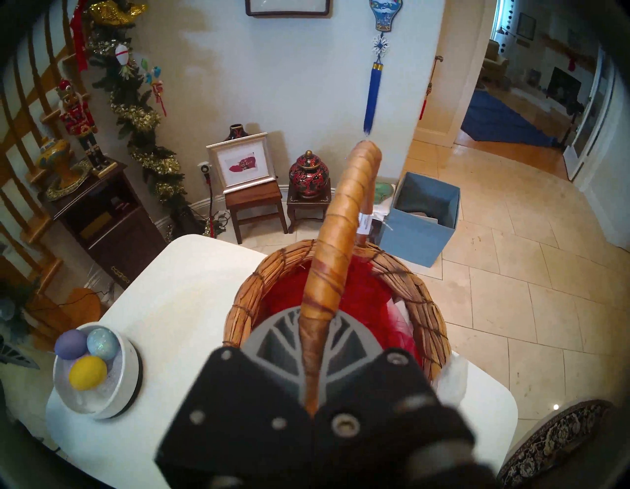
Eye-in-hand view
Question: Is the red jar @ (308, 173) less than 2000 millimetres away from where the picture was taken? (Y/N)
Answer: Y.

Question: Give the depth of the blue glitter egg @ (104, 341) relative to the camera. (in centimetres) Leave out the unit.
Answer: 27.5

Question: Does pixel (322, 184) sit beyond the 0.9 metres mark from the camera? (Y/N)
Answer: Y.

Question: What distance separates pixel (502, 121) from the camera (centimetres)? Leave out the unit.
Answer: 284.8

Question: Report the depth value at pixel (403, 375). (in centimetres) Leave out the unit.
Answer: 6.9

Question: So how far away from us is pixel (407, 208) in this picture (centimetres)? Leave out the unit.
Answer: 153.4

